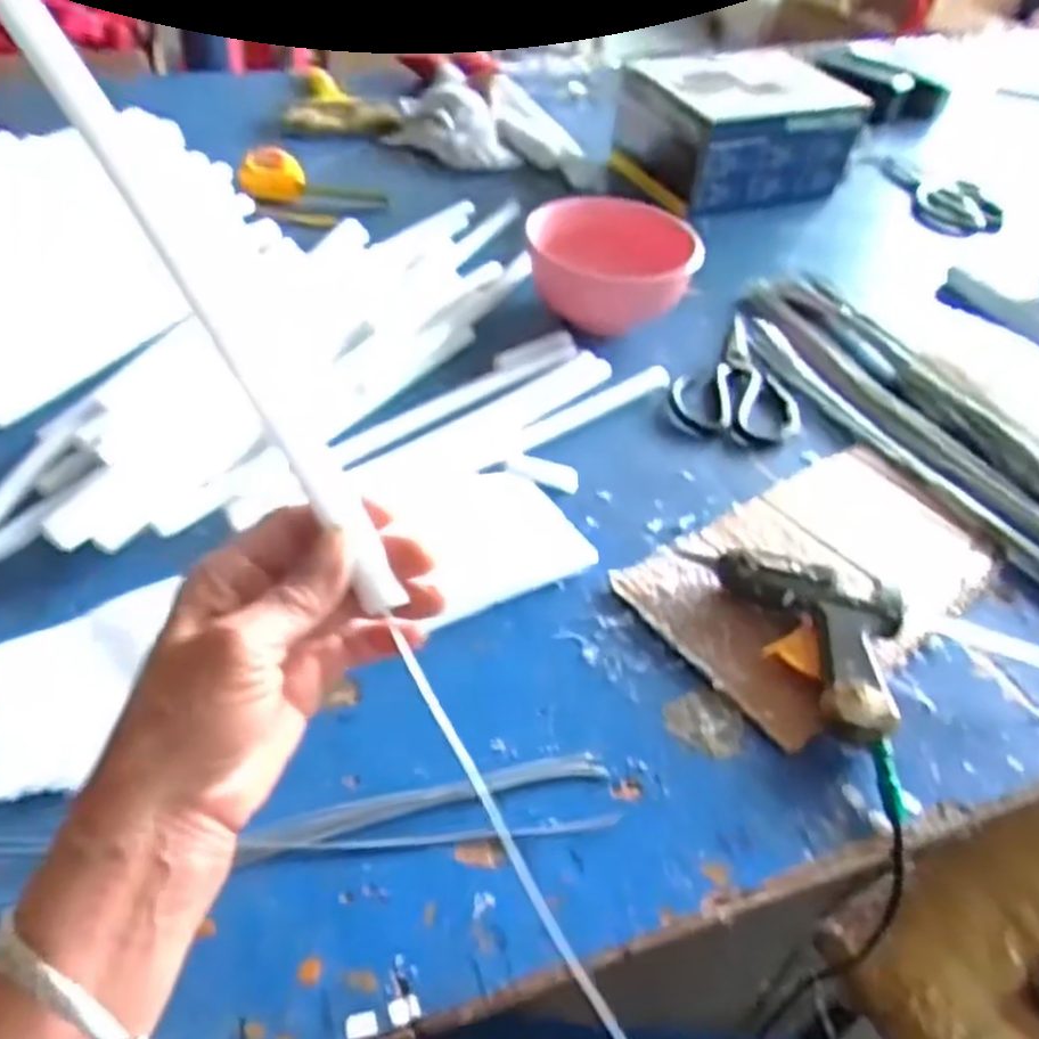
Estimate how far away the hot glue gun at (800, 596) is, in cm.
52.1
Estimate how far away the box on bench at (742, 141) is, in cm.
97.8
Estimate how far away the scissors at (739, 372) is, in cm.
72.8
